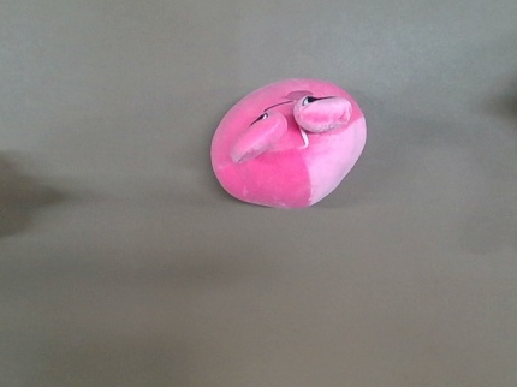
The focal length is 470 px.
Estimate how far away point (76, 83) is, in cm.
62.4
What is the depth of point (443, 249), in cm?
66.4
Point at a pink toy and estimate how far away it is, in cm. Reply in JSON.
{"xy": [289, 141], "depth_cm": 48.1}
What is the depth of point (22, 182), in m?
0.658
